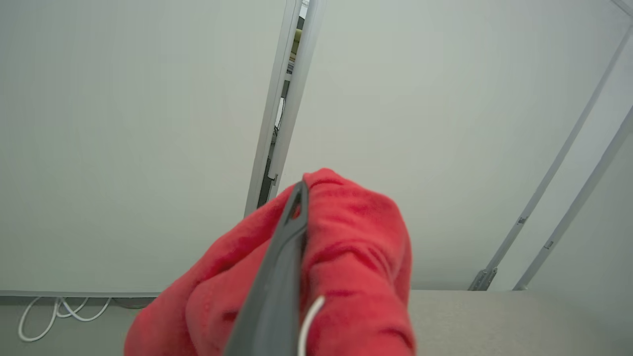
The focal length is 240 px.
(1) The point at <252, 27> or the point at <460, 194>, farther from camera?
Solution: The point at <460, 194>.
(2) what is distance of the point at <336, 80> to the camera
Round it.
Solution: 56 cm.
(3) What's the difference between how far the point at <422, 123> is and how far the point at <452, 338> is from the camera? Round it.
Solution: 20 cm.
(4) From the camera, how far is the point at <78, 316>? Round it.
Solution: 62 cm.
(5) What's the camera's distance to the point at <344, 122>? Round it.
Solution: 61 cm.
